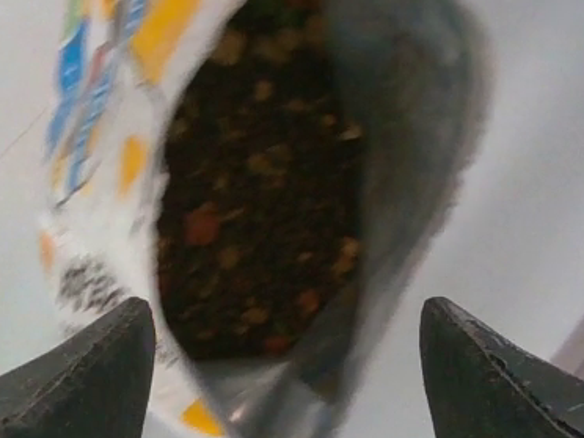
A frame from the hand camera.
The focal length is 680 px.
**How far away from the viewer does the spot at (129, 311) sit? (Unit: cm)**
13.2

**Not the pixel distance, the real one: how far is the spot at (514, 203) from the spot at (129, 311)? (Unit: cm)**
50.3

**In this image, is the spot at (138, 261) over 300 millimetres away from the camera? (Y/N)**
N.

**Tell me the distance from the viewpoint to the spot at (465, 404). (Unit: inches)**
4.3

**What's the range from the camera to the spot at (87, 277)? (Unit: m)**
0.286

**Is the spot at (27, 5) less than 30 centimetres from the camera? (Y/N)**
N.

